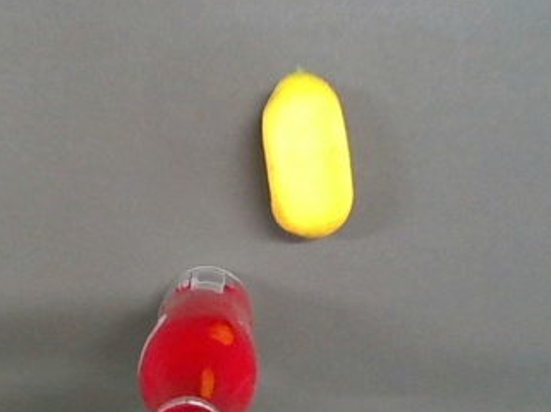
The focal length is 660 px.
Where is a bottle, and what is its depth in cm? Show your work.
Location: (198, 364)
Endpoints: (139, 386), (257, 376)
Size in the image = sqrt((257 - 139)**2 + (386 - 376)**2) = 118 px
Real size ~ 4.8 cm
Distance = focal length * real size / size in the image = 660 * 4.8 / 118 = 26.8 cm
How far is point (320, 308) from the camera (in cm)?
39.3
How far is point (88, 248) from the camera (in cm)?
39.1
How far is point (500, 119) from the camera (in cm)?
37.6
